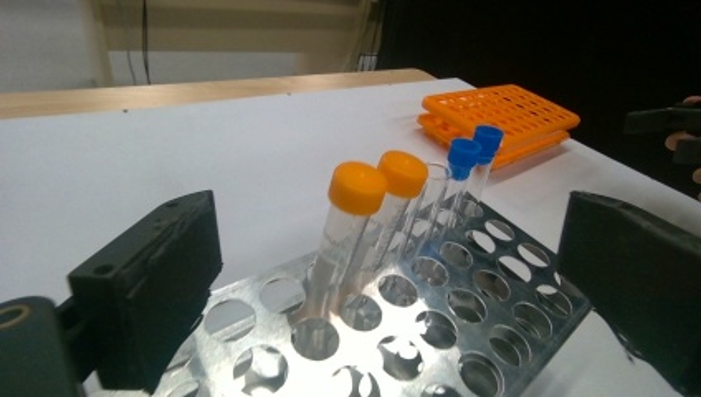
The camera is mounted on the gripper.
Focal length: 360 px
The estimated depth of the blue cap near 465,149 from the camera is 0.188 m.
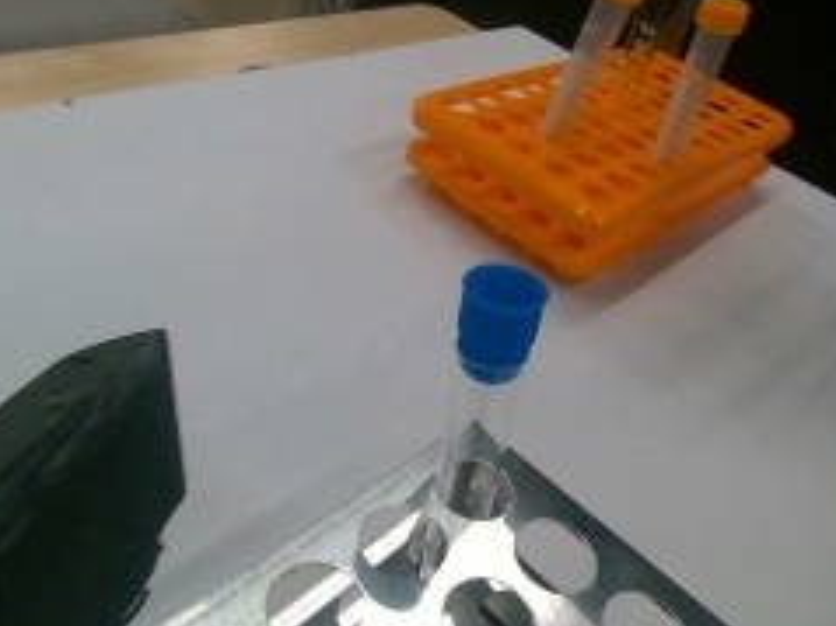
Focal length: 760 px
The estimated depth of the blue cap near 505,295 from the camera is 0.145 m.
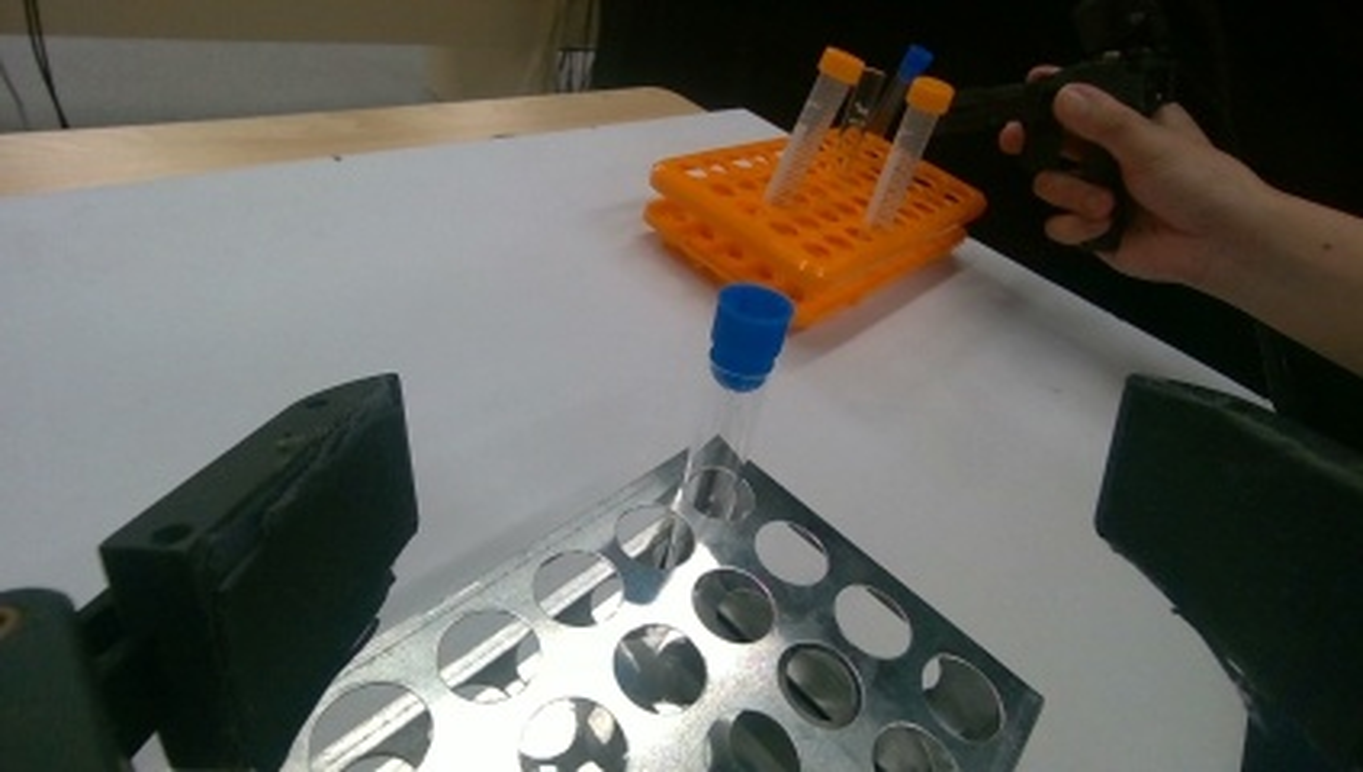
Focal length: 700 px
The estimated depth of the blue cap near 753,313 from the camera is 0.151 m.
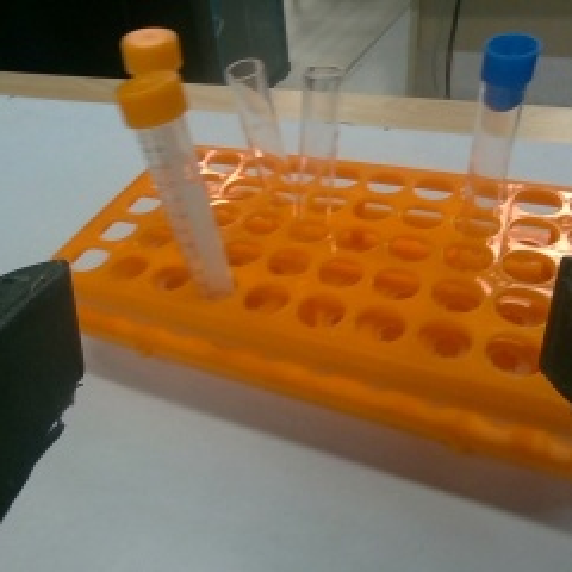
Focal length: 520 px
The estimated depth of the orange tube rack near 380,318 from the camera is 0.189 m.
